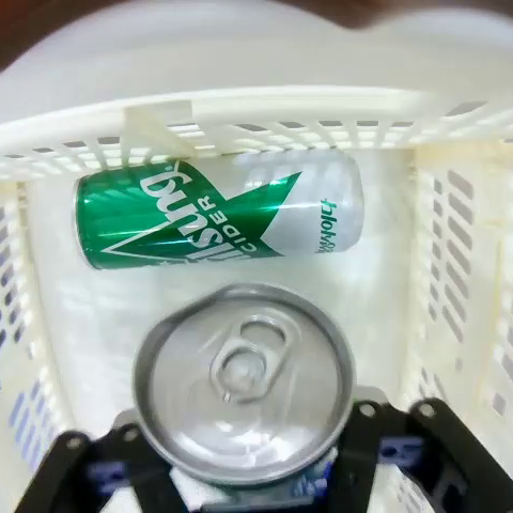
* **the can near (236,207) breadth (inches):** 1.9
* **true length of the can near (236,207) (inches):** 5.3
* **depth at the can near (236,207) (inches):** 6.6
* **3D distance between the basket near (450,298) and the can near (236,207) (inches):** 4.5
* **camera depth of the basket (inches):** 6.7
